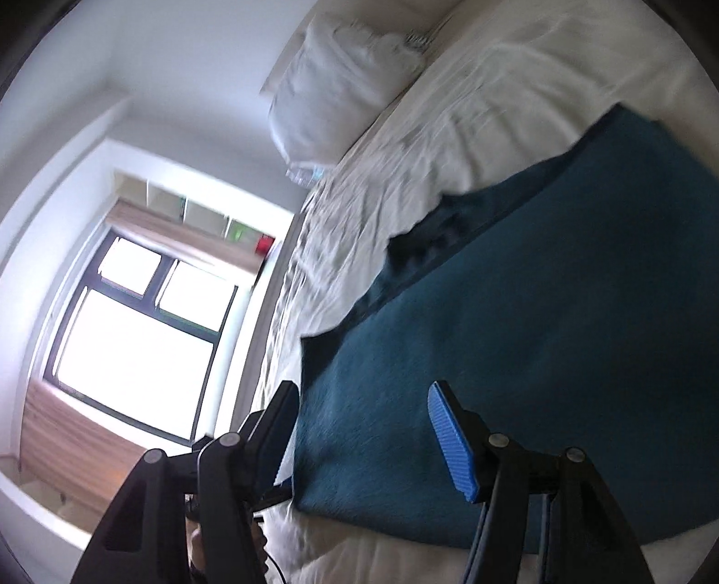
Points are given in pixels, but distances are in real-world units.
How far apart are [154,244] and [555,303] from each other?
2.791 m

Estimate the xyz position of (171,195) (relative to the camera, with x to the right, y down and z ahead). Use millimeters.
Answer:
(-1753, -938, 2097)

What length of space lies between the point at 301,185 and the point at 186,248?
1.165 metres

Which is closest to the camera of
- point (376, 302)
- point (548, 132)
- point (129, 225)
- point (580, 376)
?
point (580, 376)

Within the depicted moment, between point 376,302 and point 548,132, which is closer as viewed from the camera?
point 548,132

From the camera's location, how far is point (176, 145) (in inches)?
65.82

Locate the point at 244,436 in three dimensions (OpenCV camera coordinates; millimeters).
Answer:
(-38, 46, 77)

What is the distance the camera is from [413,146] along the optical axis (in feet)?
1.572

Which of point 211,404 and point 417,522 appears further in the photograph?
point 211,404

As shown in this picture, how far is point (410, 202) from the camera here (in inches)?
14.97

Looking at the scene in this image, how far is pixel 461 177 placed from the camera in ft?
0.951

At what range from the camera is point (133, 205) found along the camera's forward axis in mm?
1911

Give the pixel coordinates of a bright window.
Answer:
(133, 325)

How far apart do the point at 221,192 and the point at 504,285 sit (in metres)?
2.193

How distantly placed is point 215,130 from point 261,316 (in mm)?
1609

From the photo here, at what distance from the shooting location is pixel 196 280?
230.9 cm

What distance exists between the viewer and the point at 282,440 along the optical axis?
8.7 cm

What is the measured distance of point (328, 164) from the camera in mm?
1084
